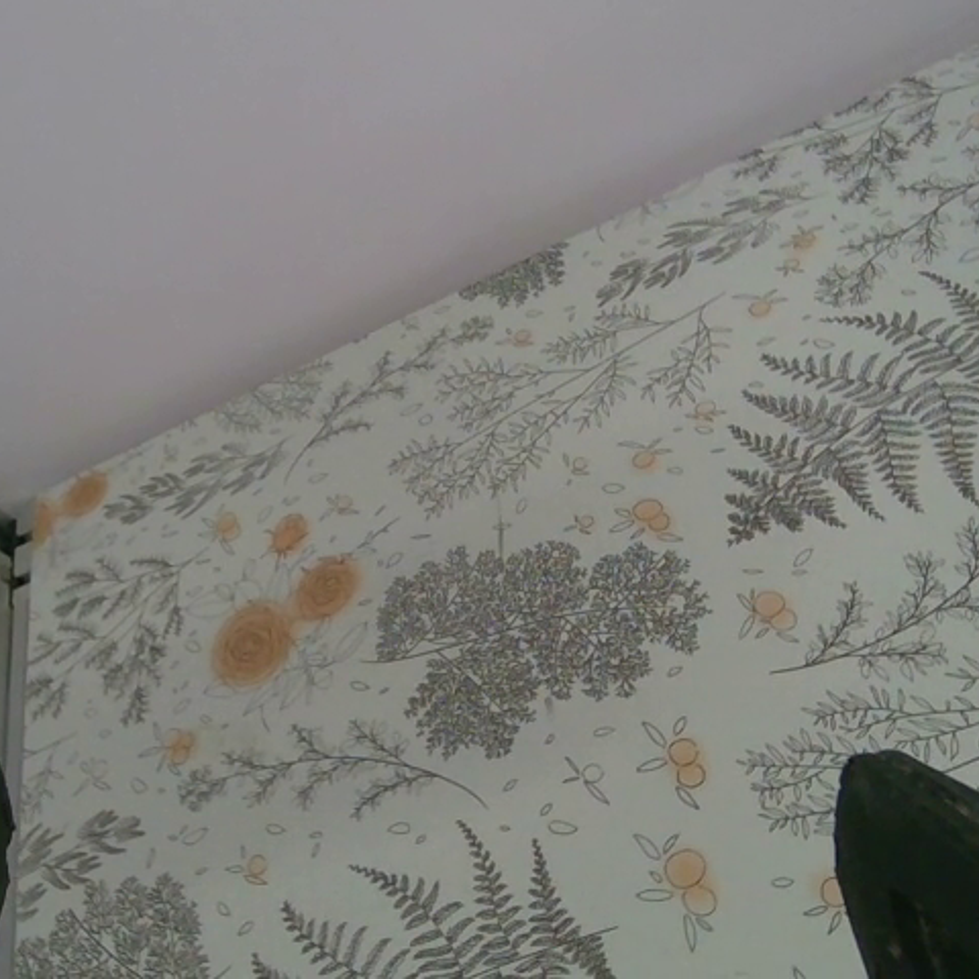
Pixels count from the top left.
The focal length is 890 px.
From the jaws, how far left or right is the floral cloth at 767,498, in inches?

5.2 inches right

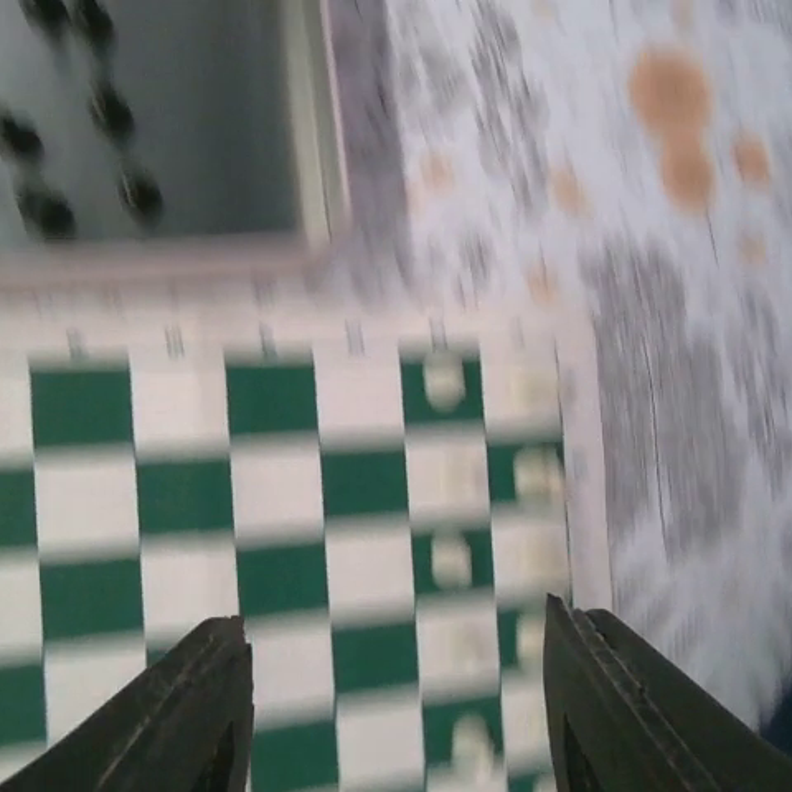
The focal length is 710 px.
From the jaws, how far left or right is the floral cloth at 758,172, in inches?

6.8 inches right

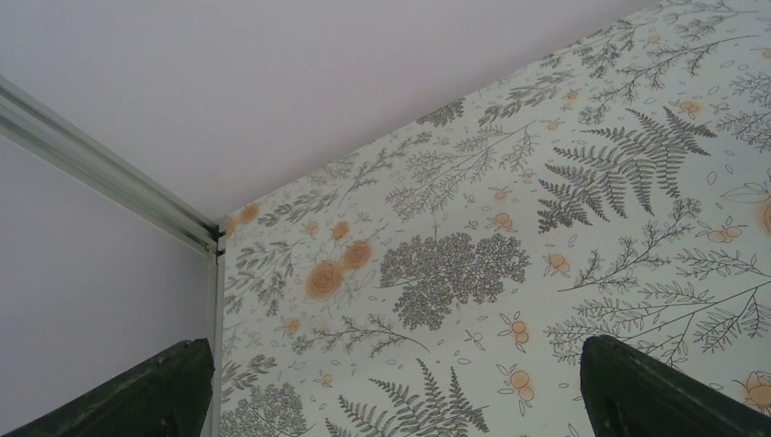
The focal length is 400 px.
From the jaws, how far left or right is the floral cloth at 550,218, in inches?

5.1 inches right

